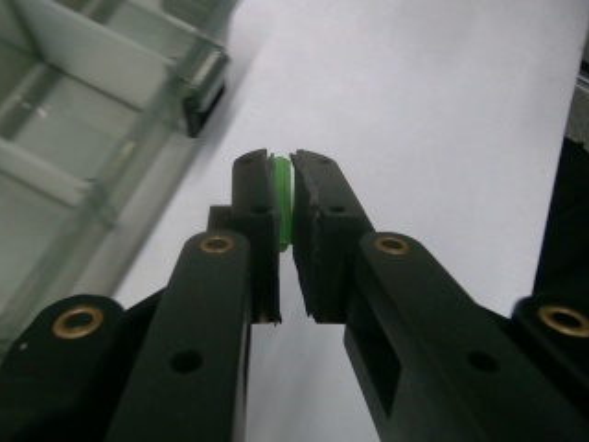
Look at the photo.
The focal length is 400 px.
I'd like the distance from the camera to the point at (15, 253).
Approximately 5 inches.
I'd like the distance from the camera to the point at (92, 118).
Approximately 6 inches.
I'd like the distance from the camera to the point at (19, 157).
Approximately 4 inches.
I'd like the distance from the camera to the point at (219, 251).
Approximately 3 inches.
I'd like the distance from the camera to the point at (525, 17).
Approximately 9 inches.
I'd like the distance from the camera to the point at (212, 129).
Approximately 7 inches.
